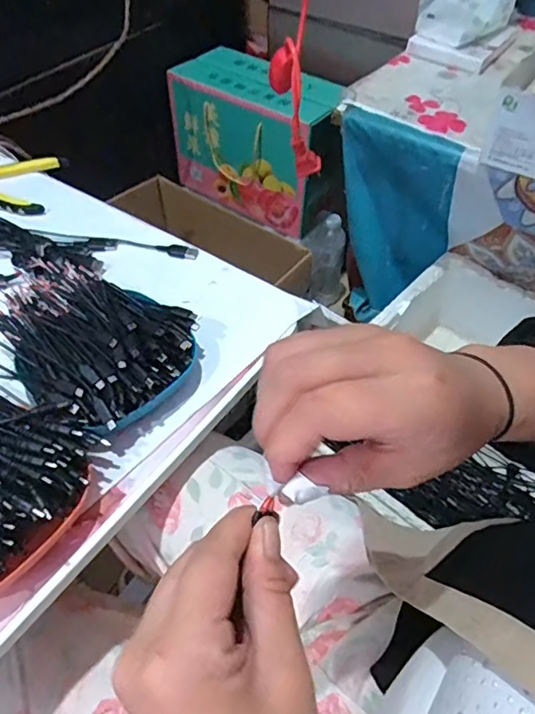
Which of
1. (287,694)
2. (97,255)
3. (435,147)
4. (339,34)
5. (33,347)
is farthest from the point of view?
(339,34)

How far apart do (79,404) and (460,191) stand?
0.60 meters

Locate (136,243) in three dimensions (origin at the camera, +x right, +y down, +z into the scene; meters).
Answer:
(-0.148, -0.128, 0.609)

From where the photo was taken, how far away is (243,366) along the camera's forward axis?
0.50 meters

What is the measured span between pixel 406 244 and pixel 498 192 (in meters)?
0.20

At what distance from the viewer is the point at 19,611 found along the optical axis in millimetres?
360

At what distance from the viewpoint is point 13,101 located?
767mm

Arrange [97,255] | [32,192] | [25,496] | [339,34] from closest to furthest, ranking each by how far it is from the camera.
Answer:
1. [25,496]
2. [97,255]
3. [32,192]
4. [339,34]

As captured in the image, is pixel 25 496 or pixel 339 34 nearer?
pixel 25 496

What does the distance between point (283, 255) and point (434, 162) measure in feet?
0.86

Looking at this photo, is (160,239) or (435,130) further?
(435,130)

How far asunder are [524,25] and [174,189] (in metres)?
0.69

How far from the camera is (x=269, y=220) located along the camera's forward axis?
3.520 ft

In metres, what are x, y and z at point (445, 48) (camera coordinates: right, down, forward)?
(0.281, -0.488, 0.854)

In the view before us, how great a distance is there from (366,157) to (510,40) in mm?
374

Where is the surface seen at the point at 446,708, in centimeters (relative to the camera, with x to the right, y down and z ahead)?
(8.5, 16.6, 25.4)

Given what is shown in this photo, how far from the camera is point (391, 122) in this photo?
752 mm

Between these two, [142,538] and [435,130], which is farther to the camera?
[435,130]

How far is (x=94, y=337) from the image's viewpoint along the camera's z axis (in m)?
0.45

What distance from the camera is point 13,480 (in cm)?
35.5

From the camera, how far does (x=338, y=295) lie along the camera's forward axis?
4.019 ft

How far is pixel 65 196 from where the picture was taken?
658mm

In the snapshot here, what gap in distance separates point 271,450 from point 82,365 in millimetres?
263
